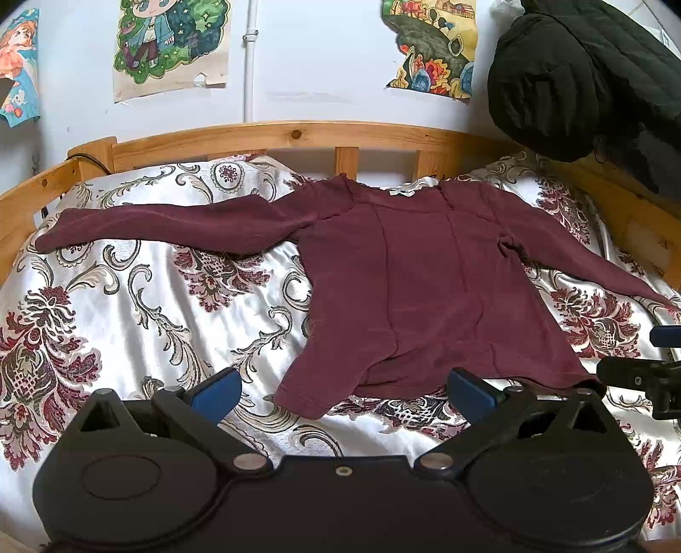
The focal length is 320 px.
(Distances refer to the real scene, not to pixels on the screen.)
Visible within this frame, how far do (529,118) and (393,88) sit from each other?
32.2 centimetres

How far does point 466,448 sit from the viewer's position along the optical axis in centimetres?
6.2

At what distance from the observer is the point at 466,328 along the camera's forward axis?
36.2 cm

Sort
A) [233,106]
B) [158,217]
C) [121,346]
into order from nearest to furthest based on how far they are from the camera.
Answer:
[121,346], [158,217], [233,106]

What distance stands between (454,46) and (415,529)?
859mm

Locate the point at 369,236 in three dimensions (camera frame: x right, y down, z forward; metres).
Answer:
(0.039, -0.085, 0.479)

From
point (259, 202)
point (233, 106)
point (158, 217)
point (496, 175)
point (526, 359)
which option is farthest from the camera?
point (496, 175)

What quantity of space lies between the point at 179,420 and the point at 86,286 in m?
0.297

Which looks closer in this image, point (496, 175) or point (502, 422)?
point (502, 422)

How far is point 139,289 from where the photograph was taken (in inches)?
11.41

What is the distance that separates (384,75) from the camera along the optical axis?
0.586m

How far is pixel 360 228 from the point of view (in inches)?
19.47

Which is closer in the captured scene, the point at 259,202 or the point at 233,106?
the point at 259,202

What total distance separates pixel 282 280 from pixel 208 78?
46.8 cm

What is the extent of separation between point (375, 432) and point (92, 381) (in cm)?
24.1

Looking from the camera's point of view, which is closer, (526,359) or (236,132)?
(526,359)

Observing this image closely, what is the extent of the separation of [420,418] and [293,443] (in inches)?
4.36

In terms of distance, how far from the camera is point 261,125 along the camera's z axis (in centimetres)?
53.0

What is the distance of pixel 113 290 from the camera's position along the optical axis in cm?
26.9

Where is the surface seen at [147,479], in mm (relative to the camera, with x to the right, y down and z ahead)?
(-39, 37, 46)

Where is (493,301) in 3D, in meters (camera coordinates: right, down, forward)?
(0.203, 0.012, 0.398)

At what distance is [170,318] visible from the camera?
0.946 ft

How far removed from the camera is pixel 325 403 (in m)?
0.243
